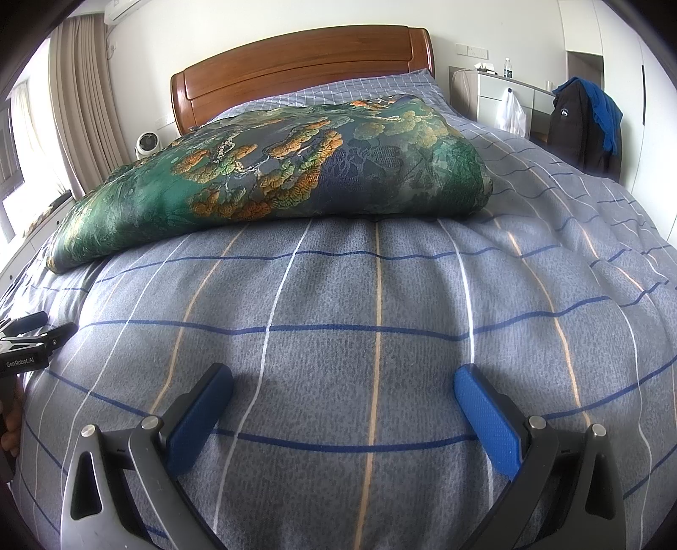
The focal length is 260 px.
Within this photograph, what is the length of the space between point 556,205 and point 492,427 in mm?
230

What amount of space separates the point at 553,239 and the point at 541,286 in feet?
0.208

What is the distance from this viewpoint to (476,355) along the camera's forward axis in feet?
0.329

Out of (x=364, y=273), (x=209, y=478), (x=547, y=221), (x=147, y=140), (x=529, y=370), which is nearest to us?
(x=209, y=478)

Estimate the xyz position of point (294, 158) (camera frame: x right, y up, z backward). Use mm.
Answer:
(-30, 87, -152)

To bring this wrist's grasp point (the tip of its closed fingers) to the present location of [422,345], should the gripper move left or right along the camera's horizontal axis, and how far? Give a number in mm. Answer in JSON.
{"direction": "right", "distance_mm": 33}

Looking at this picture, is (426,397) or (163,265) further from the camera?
(163,265)

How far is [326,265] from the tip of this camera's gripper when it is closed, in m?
0.052

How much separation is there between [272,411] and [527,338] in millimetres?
116

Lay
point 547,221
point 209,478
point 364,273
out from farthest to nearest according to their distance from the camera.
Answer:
1. point 547,221
2. point 364,273
3. point 209,478

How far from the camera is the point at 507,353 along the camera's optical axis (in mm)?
97

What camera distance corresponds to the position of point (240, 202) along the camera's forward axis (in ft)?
0.524

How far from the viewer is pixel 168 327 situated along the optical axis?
11.4 centimetres

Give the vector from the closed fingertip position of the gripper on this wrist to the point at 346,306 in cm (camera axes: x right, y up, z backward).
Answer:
(0.1, 3.0, 1.1)

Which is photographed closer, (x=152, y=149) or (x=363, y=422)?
(x=363, y=422)

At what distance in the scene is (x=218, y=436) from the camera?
0.266 feet

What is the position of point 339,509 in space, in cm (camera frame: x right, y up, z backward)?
(-0.1, -7.1, -6.4)

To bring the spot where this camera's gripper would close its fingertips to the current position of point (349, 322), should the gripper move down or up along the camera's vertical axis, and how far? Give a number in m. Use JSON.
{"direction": "up", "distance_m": 0.024}

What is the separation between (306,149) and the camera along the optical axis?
15.2 cm

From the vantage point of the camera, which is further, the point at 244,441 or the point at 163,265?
the point at 163,265

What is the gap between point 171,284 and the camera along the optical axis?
13.6cm

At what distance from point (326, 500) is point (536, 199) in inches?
10.75

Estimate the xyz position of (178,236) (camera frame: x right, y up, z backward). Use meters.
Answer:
(-0.132, 0.046, -0.179)

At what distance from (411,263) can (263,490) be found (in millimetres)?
128

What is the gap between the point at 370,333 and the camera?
0.356ft

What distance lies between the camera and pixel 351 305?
11.9 cm

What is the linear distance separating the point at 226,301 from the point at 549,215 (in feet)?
0.838
